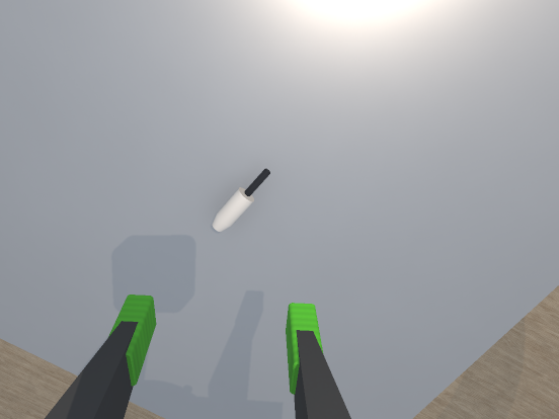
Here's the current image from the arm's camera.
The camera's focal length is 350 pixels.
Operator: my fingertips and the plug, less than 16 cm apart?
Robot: Yep
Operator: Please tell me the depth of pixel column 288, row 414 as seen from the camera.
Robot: ~24.5 cm
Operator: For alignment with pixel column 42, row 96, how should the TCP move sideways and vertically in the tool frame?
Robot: 10.2 cm left; 6.0 cm up
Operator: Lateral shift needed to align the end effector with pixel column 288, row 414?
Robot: 3.6 cm right
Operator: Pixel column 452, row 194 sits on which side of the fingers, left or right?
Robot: Right
